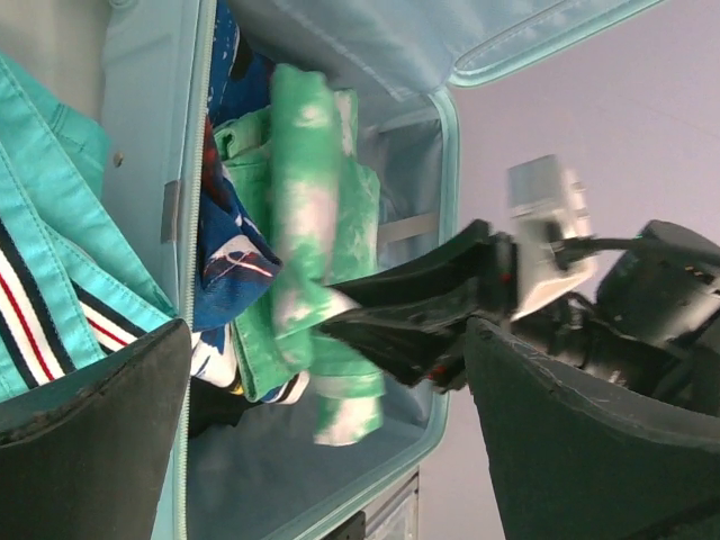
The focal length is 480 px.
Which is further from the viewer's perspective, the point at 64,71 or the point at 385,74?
the point at 385,74

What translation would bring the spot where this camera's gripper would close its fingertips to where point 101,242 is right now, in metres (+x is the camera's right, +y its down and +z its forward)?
(-0.103, -0.030, 0.056)

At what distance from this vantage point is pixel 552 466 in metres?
0.09

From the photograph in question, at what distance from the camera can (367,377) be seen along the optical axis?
359 mm

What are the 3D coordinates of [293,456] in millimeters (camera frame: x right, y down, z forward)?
(-62, 170, 436)

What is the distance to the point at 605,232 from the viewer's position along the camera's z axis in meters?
0.70

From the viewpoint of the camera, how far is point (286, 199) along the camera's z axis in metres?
0.31

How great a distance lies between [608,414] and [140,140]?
0.874ft

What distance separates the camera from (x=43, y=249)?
171 millimetres

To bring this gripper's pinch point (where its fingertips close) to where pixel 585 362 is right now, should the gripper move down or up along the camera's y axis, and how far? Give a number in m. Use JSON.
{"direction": "down", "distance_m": 0.035}

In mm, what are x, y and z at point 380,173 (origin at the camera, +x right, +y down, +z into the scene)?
(26, -124, 630)

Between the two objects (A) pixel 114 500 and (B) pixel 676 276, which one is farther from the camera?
(B) pixel 676 276

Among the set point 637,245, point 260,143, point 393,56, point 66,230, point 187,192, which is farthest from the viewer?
point 393,56

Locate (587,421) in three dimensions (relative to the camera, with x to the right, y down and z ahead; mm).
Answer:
(37, 25, 80)

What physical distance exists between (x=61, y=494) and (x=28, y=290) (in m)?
0.12

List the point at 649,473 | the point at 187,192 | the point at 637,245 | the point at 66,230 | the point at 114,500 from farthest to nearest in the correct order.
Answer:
the point at 637,245, the point at 187,192, the point at 66,230, the point at 114,500, the point at 649,473

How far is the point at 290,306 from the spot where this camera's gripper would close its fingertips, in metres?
0.16

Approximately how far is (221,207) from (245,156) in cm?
5.7

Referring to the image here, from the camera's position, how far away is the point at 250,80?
325mm

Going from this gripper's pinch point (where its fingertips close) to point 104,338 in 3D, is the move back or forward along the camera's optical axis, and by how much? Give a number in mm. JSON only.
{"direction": "forward", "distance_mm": 52}

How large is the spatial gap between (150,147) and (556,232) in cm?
21.3

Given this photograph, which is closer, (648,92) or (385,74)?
(385,74)

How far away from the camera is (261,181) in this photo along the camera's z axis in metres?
0.31

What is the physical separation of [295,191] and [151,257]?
0.329 feet

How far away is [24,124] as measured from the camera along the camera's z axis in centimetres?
17.5

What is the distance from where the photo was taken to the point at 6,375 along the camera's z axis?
17.3cm

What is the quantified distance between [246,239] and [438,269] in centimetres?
11.9
